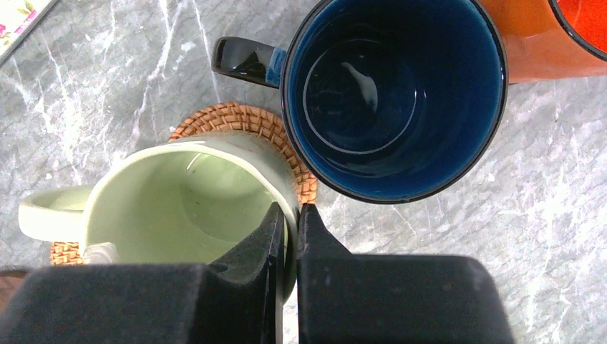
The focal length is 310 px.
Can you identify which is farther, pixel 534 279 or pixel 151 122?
pixel 534 279

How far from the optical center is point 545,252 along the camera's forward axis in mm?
234

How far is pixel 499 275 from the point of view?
237 millimetres

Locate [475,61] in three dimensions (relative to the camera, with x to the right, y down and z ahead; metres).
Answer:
(0.070, -0.046, 0.130)

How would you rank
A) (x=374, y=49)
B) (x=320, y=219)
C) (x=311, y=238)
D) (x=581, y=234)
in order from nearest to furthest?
1. (x=311, y=238)
2. (x=320, y=219)
3. (x=374, y=49)
4. (x=581, y=234)

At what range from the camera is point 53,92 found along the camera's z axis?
200 mm

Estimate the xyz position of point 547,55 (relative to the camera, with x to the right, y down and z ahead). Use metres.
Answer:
(0.100, -0.048, 0.129)

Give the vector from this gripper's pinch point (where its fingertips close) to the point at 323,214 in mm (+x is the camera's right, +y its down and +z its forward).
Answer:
(16, 13, 73)

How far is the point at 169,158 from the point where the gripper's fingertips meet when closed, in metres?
0.072

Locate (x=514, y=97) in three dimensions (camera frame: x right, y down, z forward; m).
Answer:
(0.140, -0.049, 0.209)

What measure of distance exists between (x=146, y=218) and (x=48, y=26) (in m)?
0.144

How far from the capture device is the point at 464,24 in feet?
0.402

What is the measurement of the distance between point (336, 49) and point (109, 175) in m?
0.140

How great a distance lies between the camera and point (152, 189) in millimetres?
160

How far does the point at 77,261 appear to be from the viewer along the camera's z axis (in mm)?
218

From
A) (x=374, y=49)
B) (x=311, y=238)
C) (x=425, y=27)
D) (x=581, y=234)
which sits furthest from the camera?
(x=581, y=234)

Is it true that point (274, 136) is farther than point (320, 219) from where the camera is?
Yes

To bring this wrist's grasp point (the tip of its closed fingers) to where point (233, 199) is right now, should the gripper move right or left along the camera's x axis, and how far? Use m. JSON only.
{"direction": "left", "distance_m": 0.043}

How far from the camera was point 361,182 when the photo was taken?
0.140 m

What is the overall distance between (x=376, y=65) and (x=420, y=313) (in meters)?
0.186

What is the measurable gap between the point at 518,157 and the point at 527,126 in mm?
22

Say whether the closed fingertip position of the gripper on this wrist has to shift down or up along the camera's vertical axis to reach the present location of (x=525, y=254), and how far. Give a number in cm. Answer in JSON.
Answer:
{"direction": "down", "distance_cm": 4.5}

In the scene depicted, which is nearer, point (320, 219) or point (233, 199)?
point (320, 219)

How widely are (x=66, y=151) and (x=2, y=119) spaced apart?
4.4 cm

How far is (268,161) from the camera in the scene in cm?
14.3

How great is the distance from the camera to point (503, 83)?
0.120m

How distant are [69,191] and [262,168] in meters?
0.095
